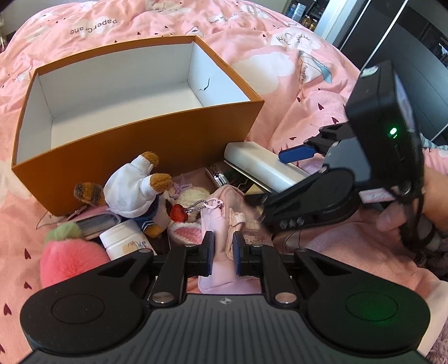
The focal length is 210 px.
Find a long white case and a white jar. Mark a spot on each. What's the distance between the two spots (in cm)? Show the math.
Long white case: pixel (260, 165), depth ≈ 26.7 cm
White jar: pixel (126, 243), depth ≈ 17.7 cm
Gap across the image ≈ 16.1 cm
Depth gap = 26.7 - 17.7 = 9.0 cm
Total distance = sqrt(gap across the image^2 + depth gap^2) = sqrt(16.1^2 + 9.0^2) = 18.4 cm
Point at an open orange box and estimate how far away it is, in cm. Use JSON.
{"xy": [157, 145], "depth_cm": 22.0}
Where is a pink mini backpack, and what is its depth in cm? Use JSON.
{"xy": [224, 224], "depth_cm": 16.5}
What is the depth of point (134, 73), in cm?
32.0
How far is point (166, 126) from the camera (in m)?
0.20
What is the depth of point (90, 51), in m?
0.23
